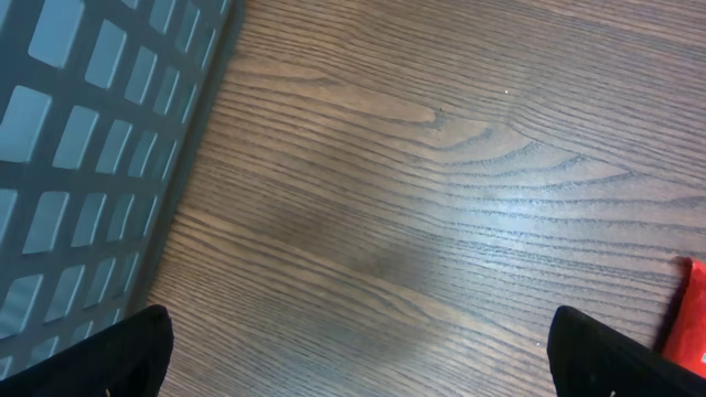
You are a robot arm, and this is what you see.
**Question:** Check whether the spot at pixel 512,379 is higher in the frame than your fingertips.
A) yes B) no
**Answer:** B

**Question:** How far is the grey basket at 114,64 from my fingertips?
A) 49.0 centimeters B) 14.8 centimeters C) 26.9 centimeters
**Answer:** B

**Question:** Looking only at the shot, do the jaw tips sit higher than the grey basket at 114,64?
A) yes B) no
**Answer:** B

